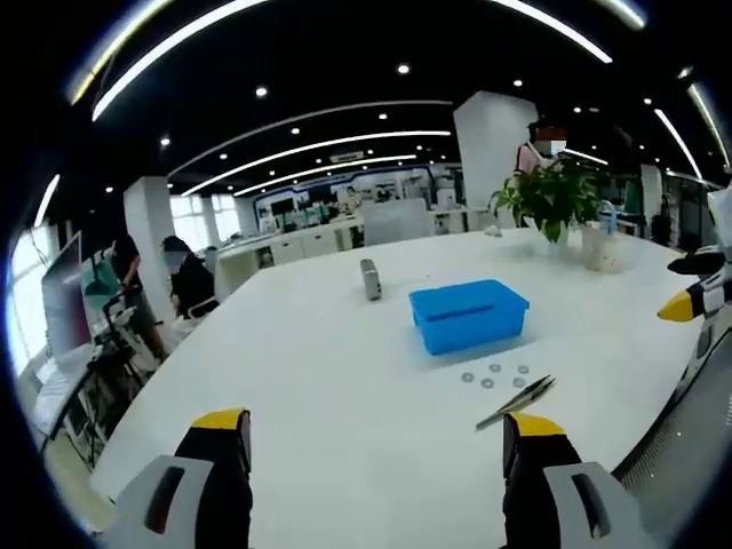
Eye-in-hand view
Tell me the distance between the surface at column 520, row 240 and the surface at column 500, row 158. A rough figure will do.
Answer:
Best guess: 108 inches.
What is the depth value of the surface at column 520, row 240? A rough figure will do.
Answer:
35 inches from the camera.
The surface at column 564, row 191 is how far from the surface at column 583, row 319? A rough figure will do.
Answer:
Roughly 17 inches in a straight line.
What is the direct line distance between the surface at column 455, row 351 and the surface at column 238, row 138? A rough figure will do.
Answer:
Just about 170 inches.
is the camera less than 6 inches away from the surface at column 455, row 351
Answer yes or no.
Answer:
no
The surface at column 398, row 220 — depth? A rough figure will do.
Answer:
The depth is 68 inches.
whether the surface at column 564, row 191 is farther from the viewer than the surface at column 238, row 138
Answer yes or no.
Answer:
no
